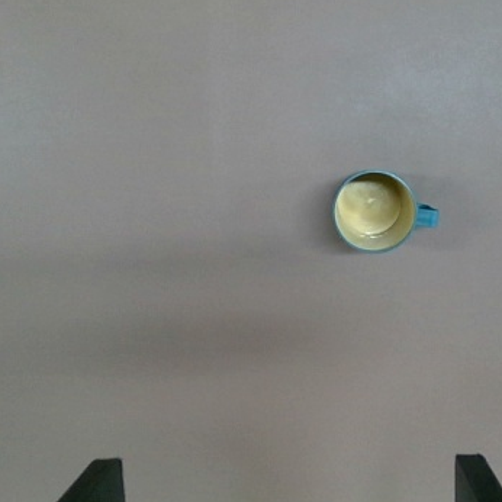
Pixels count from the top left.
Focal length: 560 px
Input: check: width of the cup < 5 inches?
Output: yes
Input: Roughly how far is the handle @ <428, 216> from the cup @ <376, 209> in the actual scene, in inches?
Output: about 2.3 inches
